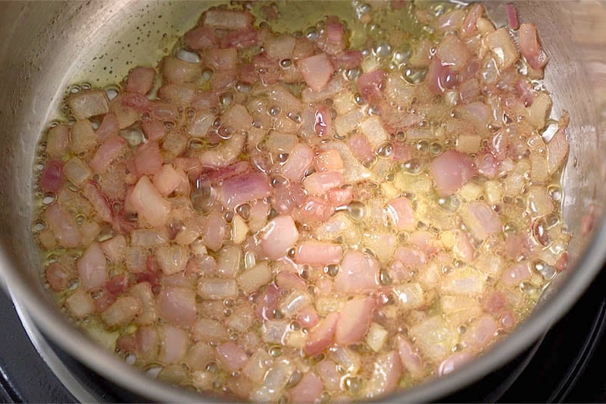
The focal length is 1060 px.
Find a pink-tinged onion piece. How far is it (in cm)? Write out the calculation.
Position in the image: (243, 189)
Edge pixels: (217, 196), (268, 183)
Size in pixels = sqrt((268 - 217)^2 + (196 - 183)^2) = 53 px
Actual size ≈ 1.5 cm
Distance from the camera = focal length * actual size / size in pixels = 1060 * 1.5 / 53 = 30.0 cm
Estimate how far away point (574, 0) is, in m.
0.306
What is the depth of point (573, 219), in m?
0.303
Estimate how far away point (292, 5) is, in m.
0.336
